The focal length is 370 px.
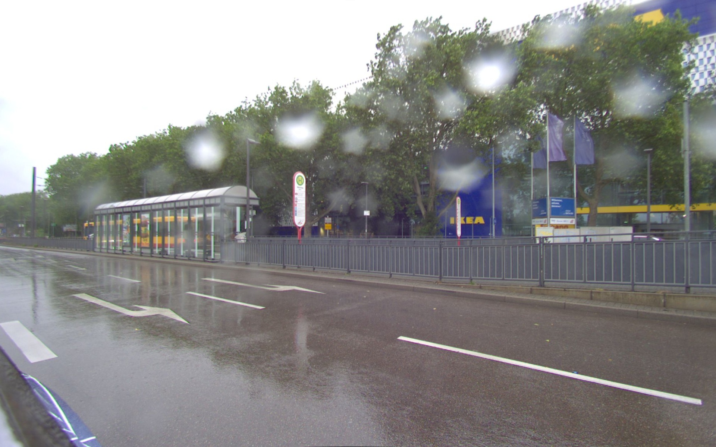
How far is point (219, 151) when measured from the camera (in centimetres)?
4040

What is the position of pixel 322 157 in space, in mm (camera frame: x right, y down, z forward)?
(-3647, -7598, 44444)

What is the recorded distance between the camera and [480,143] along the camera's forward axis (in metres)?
27.2

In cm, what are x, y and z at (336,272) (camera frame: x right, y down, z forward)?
(-46, 143, 1081)

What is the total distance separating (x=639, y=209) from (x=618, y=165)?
15.6m

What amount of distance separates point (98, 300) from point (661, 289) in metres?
10.7

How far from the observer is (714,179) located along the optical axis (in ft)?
82.0

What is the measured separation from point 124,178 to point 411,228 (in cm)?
5296

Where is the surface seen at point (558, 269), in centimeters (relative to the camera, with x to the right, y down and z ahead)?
(389, 87, 703)

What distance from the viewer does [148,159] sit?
194ft

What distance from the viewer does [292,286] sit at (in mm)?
11778

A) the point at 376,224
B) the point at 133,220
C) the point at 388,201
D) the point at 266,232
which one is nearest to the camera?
the point at 133,220

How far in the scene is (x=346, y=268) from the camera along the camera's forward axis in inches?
407

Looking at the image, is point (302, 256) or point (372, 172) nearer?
point (302, 256)

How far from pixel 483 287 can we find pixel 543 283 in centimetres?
117

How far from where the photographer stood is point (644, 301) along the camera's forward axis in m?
6.07

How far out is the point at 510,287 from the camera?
738 cm

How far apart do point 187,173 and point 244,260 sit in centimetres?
4634

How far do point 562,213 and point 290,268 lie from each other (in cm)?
2582

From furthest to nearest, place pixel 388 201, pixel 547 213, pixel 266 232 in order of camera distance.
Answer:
pixel 266 232 → pixel 388 201 → pixel 547 213

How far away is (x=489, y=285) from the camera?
7.67 meters

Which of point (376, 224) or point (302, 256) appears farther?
point (376, 224)

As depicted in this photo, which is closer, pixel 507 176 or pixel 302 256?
pixel 302 256
